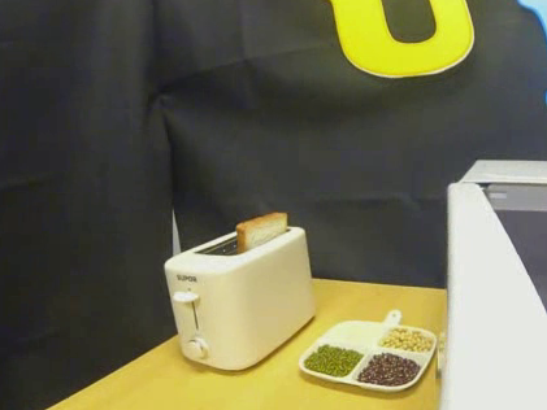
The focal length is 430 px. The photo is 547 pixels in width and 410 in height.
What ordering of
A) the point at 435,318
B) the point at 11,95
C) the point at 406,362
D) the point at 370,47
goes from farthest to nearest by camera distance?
the point at 370,47 → the point at 11,95 → the point at 435,318 → the point at 406,362

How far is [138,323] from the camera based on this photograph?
0.910m

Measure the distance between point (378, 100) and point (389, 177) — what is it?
0.173 meters

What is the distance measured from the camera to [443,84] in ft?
2.404

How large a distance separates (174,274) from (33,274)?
16.24 inches

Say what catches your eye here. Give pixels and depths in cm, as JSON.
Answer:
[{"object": "toaster", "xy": [239, 296], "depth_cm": 48.8}]

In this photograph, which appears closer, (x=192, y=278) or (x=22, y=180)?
(x=192, y=278)

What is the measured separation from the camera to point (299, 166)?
34.54 inches

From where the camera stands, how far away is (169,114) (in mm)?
1000

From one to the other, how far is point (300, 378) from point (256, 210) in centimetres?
51.5

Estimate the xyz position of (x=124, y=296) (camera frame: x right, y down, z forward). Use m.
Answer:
(-0.333, 0.226, 0.884)

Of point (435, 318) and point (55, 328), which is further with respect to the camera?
point (55, 328)

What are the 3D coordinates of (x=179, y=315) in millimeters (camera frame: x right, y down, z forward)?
(-119, 159, 511)

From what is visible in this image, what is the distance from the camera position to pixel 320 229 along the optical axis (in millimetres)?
867

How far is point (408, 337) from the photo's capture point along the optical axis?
529mm

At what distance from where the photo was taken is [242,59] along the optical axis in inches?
35.76

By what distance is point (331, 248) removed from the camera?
858 mm

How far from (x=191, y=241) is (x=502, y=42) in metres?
0.860
